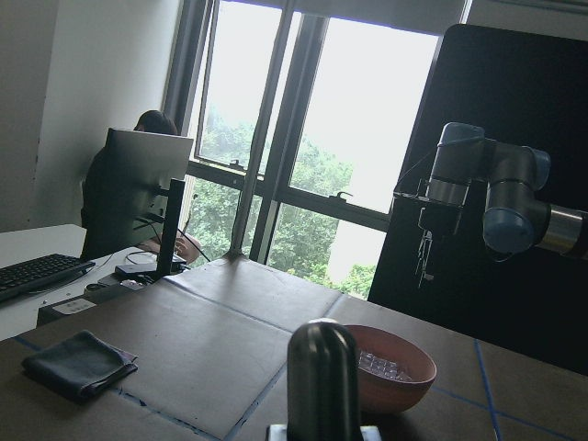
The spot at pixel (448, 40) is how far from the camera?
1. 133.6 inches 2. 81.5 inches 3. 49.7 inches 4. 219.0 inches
2.
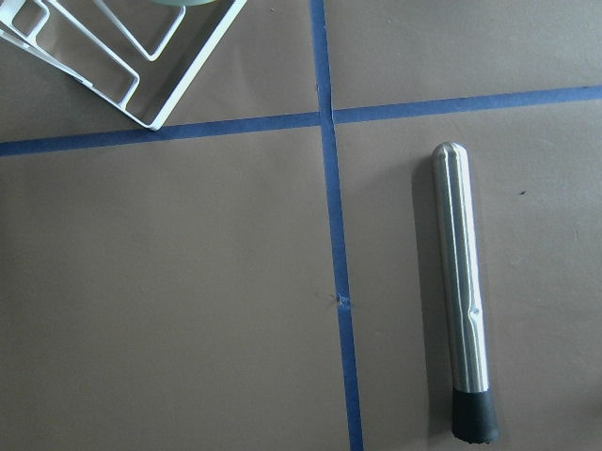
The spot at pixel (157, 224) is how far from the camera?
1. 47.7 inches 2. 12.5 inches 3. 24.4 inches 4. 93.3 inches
2.
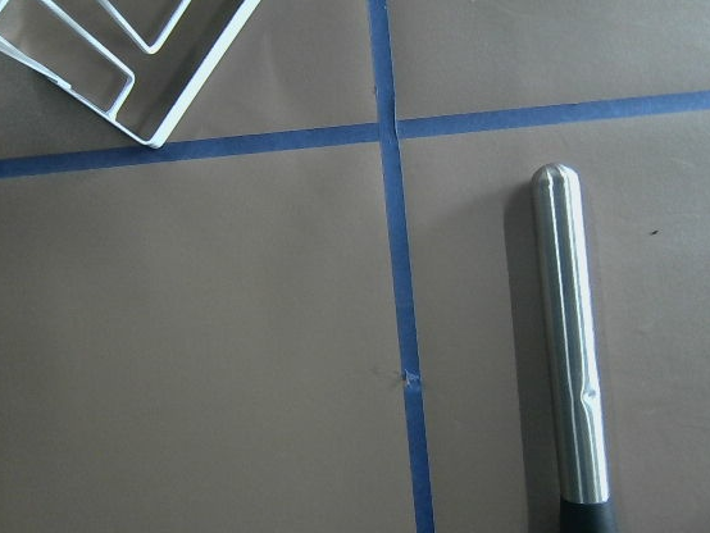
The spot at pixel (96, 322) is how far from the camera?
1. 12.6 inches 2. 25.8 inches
1.
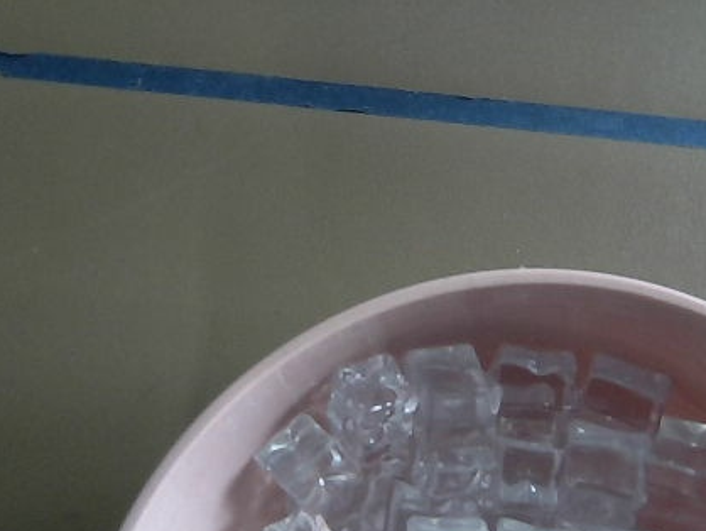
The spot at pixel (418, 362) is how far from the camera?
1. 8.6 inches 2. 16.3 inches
1.
